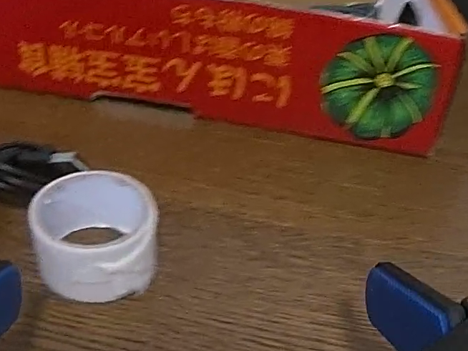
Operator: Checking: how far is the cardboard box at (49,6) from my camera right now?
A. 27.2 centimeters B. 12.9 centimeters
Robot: A
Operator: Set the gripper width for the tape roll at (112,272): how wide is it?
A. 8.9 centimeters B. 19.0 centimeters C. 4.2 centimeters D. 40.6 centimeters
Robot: C
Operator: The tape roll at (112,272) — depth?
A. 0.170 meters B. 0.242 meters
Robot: A
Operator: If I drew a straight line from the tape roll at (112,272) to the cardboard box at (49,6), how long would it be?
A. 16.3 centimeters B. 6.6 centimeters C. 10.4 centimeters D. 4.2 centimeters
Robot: A
